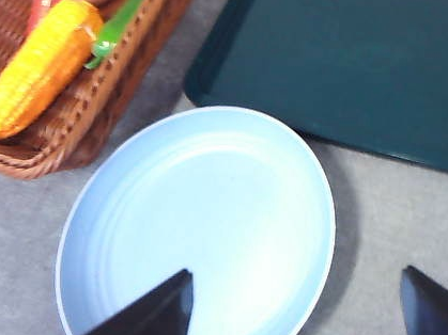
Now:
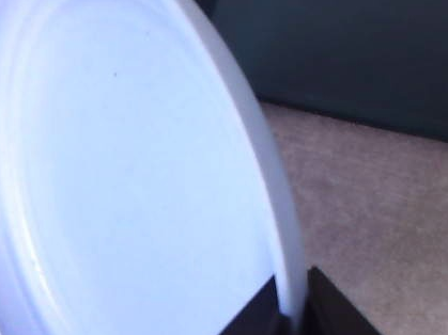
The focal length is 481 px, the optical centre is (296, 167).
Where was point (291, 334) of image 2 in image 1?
on the gripper
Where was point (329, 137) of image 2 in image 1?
[332, 163]
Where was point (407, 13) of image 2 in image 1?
[411, 56]
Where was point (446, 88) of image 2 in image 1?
[445, 123]
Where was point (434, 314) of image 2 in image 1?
out of view
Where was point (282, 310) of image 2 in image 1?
on the gripper
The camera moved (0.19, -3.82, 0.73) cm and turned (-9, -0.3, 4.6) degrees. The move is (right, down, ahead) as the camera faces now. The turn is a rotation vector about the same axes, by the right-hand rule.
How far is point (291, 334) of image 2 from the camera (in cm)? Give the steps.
Same point in image 1: it moves with the camera, so can't triangulate
Estimated depth: about 9.7 cm
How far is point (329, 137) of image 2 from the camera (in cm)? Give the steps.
Same point in image 1: (332, 163)
Lens distortion: small
Corrected for the turn = (332, 163) rotated by (9, 0.3, -4.6) degrees = (332, 84)
Disparity in y = 84 - 137 = -53 px
Pixels from centre = 84 - 167 = -83 px
Depth = (focal length * move down - pixels from centre * move ahead) / disparity = (481 * (-3.82) - (-83) * 0.73) / (-53) = (-1837.42 - (-60.59)) / (-53) = -1776.83 / (-53) = 33.5 cm
